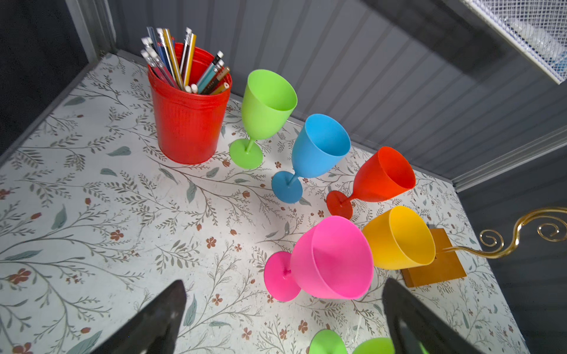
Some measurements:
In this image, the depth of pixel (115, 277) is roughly 261 millimetres.
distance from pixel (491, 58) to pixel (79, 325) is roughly 834 millimetres
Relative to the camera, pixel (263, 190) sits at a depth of 414 millimetres.
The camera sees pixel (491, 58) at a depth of 440 millimetres.
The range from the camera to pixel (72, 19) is 373 millimetres.
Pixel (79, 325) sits 230 millimetres from the camera.
